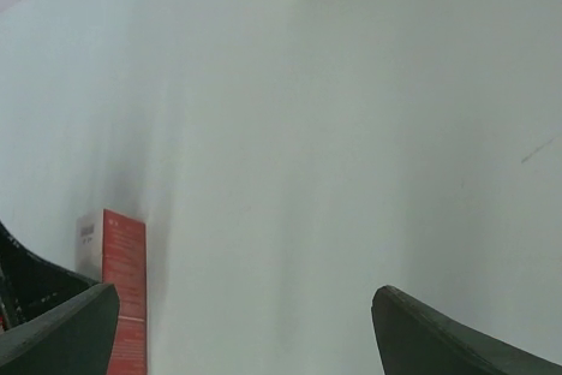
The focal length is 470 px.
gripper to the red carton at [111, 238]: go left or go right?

left

